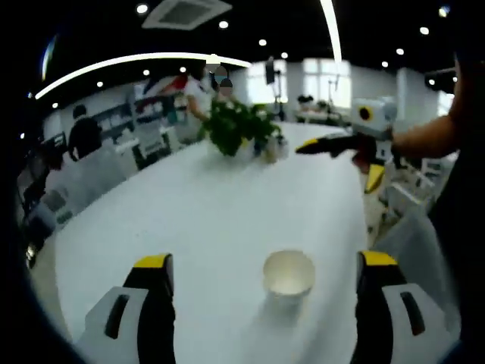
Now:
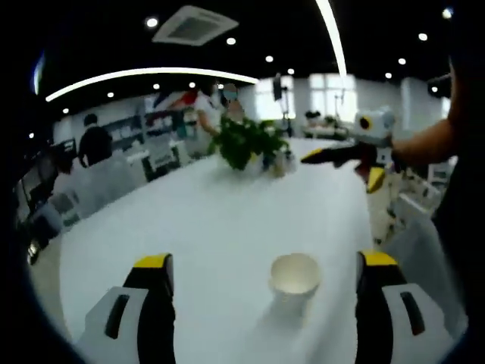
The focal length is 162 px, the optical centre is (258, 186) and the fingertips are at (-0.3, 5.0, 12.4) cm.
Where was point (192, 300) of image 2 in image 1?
[189, 298]
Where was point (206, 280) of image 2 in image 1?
[200, 276]
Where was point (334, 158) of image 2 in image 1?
[331, 148]
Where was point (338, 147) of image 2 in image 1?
[334, 136]
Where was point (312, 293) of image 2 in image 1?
[307, 292]
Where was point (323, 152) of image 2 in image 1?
[319, 142]
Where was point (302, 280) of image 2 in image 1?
[297, 280]
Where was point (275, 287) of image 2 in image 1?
[269, 287]
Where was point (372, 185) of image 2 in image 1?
[372, 184]
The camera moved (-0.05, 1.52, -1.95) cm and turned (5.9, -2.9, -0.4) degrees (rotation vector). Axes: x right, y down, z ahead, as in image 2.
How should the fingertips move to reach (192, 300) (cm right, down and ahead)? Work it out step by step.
Match in image 1: (189, 298)
Lens distortion: noticeable, but triangulation still works here
With the camera's turn undone = (189, 298) rotated by (-5.9, 2.9, 0.4) degrees = (192, 321)
Shift in y = 321 - 300 = 21 px
Pixels from centre = 321 - 186 = 135 px
Depth = (focal length * move down - pixels from centre * move ahead) / shift = (162 * 1.52 - 135 * (-1.95)) / 21 = (246.24 - (-263.25)) / 21 = 509.49 / 21 = 24.3 cm
Right of the camera ~ -13.4 cm
Down from the camera ~ 22.8 cm
From the fingertips = (right, down, depth) - fingertips = (-13.4, 22.8, 24.3) - (-0.3, 5.0, 12.4) = (-13.1, 17.8, 11.9) cm
Is that point where the fingertips would close? no
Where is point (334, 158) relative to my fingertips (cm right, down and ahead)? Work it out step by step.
Match in image 1: (331, 148)
Lens distortion: small
With the camera's turn undone = (331, 148) rotated by (-5.9, 2.9, 0.4) degrees = (340, 165)
Shift in y = 165 - 158 = 7 px, too small to triangulate
Depth ~ 29.1 cm
Right of the camera ~ 15.0 cm
Down from the camera ~ -5.6 cm
From the fingertips = (right, down, depth) - fingertips = (15.0, -5.6, 29.1) - (-0.3, 5.0, 12.4) = (15.3, -10.6, 16.7) cm
Is that point where the fingertips would close? no
